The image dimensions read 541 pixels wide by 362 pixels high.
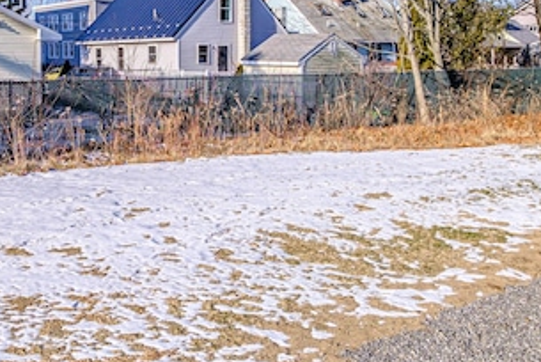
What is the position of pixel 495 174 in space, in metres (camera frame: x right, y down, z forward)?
(3.25, -0.11, 11.71)

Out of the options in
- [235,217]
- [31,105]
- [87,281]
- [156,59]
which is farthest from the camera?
[156,59]

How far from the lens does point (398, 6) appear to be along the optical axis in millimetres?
21587

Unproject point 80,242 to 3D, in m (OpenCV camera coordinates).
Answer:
(-1.81, 0.59, 7.11)

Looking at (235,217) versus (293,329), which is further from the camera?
(235,217)

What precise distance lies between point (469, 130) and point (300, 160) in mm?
6082

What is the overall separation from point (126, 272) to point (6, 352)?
185 centimetres

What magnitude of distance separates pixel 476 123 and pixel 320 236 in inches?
439

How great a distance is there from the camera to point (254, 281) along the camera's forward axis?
6.15 meters

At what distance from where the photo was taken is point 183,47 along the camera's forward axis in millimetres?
30326

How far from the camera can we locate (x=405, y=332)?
16.7 ft

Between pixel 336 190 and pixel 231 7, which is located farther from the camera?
pixel 231 7

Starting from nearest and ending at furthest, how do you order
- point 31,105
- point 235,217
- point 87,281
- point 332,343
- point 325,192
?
point 332,343, point 87,281, point 235,217, point 325,192, point 31,105

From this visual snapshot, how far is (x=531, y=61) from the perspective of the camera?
2999 centimetres

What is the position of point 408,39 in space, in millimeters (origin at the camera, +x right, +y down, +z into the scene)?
(3534, -3672, 20095)

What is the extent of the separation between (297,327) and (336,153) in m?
8.83

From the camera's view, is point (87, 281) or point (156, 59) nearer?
point (87, 281)

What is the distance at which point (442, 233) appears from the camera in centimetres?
794

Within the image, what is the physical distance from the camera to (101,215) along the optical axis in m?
8.16

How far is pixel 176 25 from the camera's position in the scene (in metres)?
30.2

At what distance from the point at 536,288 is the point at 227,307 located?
236cm

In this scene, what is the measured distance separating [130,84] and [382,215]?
6452 mm

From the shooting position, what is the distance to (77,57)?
44.3 m
